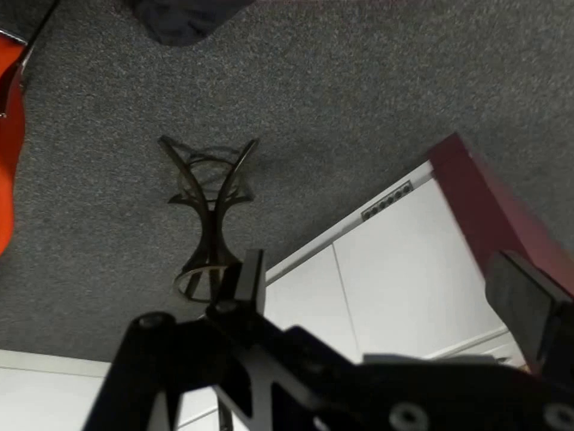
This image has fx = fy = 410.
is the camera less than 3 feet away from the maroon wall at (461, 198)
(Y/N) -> N
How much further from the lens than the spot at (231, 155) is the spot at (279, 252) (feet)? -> Approximately 2.2 feet.
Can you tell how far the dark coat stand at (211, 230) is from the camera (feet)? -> Estimated at 5.2 feet.
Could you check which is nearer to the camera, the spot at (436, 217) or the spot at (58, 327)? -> I'd say the spot at (436, 217).
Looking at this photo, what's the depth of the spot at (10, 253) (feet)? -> The depth is 6.7 feet.
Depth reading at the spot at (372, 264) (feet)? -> The camera is 6.3 feet from the spot at (372, 264).
